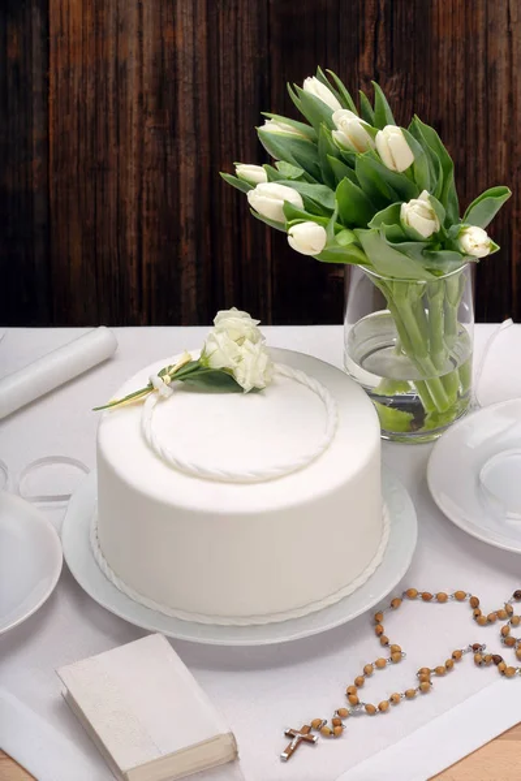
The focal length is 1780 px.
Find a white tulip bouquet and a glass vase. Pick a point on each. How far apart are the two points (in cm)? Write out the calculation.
White tulip bouquet: pixel (375, 215), depth ≈ 131.8 cm
Glass vase: pixel (410, 349), depth ≈ 142.7 cm
Offset across the image ≈ 10.3 cm
Depth offset = 142.7 - 131.8 = 10.9 cm
Distance = sqrt(offset across the image^2 + depth offset^2) = sqrt(10.3^2 + 10.9^2) = 15.0 cm
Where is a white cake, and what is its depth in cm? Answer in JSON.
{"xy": [242, 520], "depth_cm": 124.9}
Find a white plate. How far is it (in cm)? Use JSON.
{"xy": [239, 634], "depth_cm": 127.3}
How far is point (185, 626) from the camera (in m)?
1.278
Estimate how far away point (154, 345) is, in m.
1.647
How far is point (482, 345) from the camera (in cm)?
164.0
